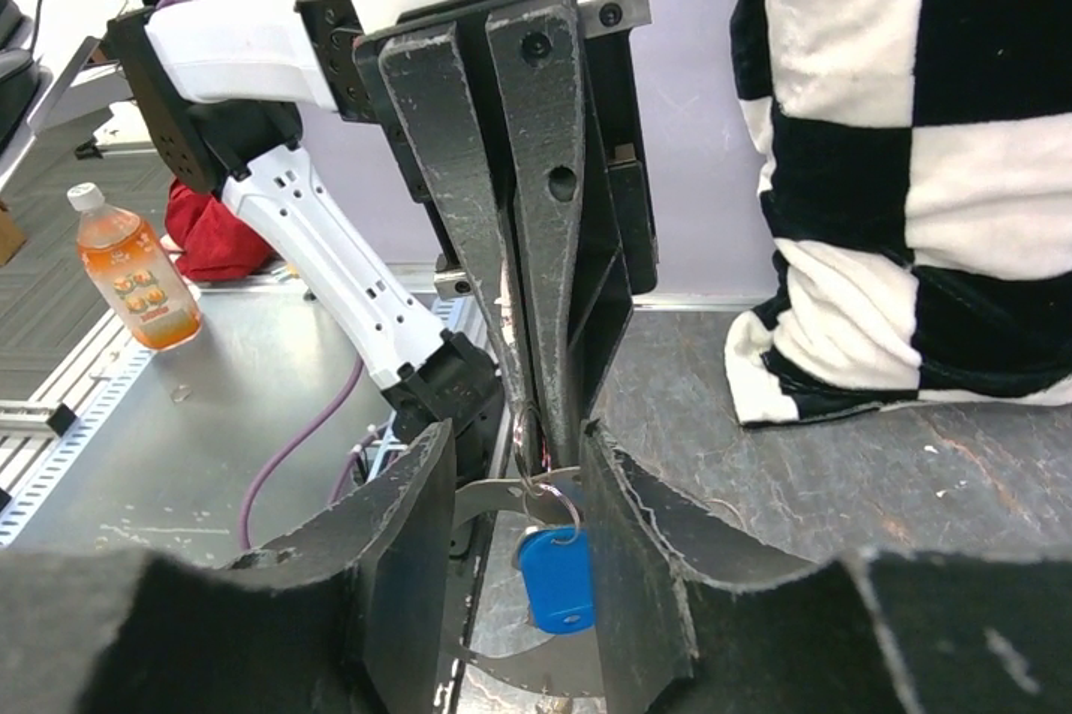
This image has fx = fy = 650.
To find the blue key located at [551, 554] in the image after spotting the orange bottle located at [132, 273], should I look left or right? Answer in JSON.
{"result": "right"}
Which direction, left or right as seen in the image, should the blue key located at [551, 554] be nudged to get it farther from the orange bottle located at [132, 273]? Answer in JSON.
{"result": "right"}
